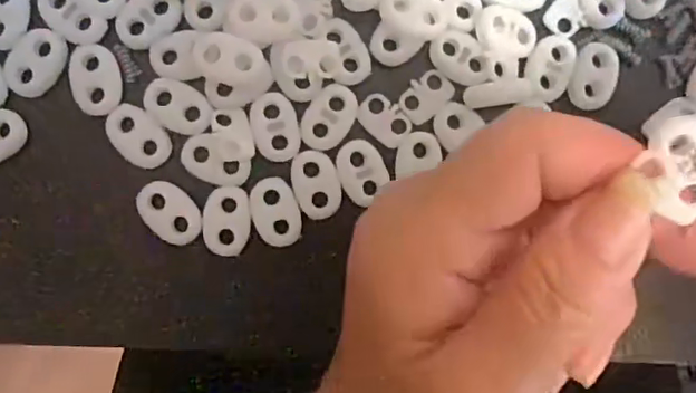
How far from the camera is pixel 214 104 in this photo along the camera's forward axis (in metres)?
0.20

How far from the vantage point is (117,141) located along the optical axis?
204mm

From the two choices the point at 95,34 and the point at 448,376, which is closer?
the point at 448,376

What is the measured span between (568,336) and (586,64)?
11.3 centimetres

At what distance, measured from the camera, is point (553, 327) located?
5.26 inches

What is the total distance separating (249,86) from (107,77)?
0.04 meters

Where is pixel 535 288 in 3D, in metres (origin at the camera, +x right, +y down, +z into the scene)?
(0.040, 0.020, 0.136)

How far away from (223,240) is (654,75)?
156 millimetres

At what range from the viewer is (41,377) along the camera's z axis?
3.319 ft

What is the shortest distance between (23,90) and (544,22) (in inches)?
6.78

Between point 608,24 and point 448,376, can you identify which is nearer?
point 448,376

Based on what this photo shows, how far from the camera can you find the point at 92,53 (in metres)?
0.20

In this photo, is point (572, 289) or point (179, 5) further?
point (179, 5)

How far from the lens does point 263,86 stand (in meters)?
0.21

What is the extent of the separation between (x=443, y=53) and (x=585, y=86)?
49mm

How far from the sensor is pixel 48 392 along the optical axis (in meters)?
1.02

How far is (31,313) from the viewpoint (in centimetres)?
21.2

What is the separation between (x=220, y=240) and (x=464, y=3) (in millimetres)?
112

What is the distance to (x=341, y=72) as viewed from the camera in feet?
0.69

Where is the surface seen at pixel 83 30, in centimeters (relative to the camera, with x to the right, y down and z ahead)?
(-8.5, -5.3, 20.3)

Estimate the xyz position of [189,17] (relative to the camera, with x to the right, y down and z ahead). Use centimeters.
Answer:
(-5.1, -5.8, 20.5)
